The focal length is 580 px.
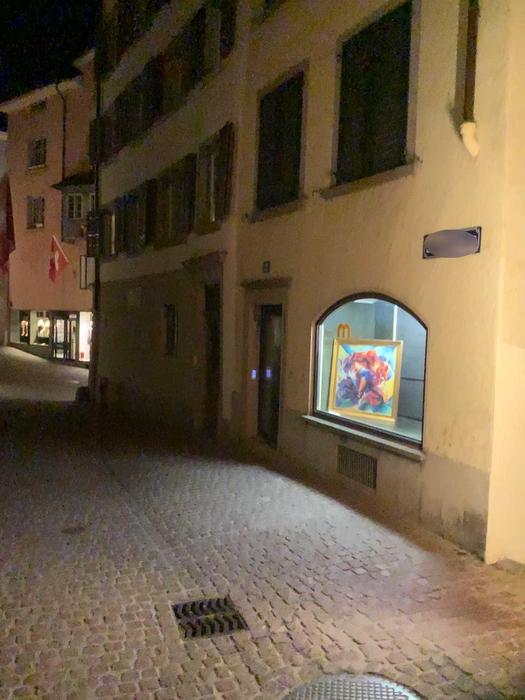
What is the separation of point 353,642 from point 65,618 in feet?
5.57

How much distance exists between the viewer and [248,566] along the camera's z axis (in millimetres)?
4301

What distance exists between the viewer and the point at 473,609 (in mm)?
3676

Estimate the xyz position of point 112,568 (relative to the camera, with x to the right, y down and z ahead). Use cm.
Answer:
(-108, 164, 421)

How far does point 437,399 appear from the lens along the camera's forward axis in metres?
4.82

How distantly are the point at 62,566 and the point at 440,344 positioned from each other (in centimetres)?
335

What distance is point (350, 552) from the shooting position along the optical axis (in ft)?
15.0

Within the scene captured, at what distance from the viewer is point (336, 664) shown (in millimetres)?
3031

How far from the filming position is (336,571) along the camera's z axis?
165 inches

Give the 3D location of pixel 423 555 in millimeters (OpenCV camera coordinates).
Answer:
(1284, 1682, 4598)

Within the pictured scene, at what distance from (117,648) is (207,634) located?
511mm

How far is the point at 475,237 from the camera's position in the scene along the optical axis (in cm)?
458

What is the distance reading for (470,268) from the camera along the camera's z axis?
15.2 feet

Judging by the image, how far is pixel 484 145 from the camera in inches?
178

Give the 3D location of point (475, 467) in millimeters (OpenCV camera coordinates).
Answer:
(1690, 987, 4586)
